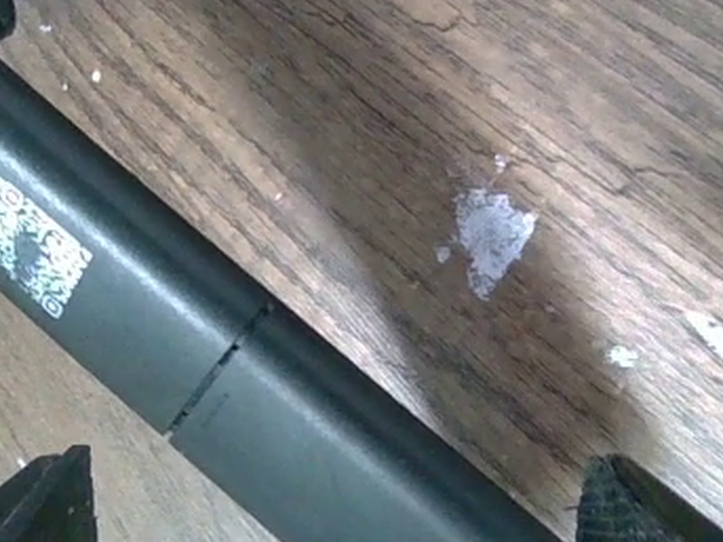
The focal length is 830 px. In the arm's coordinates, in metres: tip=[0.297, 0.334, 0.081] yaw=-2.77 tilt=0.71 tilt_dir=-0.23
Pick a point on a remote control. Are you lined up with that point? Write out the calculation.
Remote control: pixel (211, 355)
Going straight down, the gripper lands at: (577, 381)
Error right in the picture ≈ -0.039 m
Error up in the picture ≈ 0.009 m
Picture right, in the arm's axes = (cos(yaw), sin(yaw)) = (cos(-2.77), sin(-2.77)) = (-0.932, -0.363)
Picture up, in the arm's axes = (-sin(yaw), cos(yaw)) = (0.363, -0.932)
Move = error right · picture right + error up · picture up = -0.039 · (-0.932, -0.363) + 0.009 · (0.363, -0.932) = (0.040, 0.006) m
Goal = tip + move = (0.297, 0.334) + (0.040, 0.006) = (0.337, 0.340) m
Length of the move = √(0.040² + 0.006²) = 0.040 m
Lined up (within 0.02 m)? 0.040 ≥ 0.02, so no
